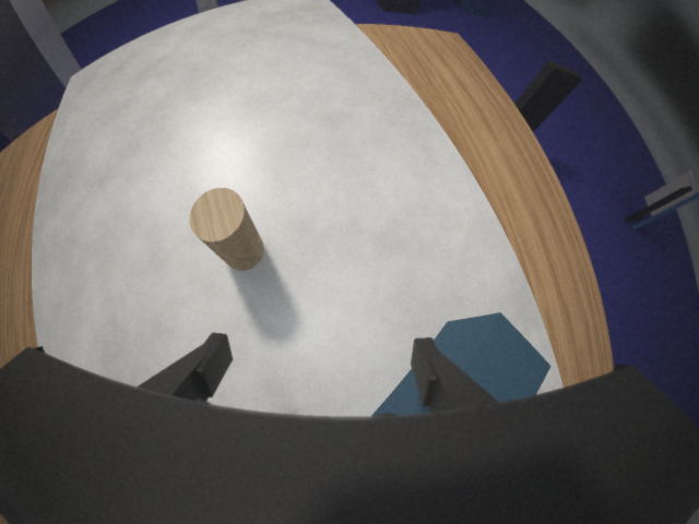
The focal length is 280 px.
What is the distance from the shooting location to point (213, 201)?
109 mm

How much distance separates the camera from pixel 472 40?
65.72 inches

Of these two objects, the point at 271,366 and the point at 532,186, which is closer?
the point at 271,366

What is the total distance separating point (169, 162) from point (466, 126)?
242mm

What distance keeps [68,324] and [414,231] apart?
0.257 m

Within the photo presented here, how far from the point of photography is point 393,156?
0.188 metres

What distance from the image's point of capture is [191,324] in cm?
14.2

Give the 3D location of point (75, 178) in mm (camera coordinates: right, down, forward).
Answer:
(-239, -73, 153)

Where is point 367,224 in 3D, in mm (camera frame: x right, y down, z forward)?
(11, -23, 171)

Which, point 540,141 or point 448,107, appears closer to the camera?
point 448,107

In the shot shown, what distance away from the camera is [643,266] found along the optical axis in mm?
1311

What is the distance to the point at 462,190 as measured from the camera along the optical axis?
18.8 centimetres

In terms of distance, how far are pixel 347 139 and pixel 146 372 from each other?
0.205 meters

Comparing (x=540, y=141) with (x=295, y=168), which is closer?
(x=295, y=168)

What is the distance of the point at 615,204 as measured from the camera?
1.404 meters

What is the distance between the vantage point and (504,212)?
190 mm

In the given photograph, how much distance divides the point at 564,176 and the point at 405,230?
6.068 ft

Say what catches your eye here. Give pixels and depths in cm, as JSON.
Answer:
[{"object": "cylinder", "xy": [227, 228], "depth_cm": 10.7}]
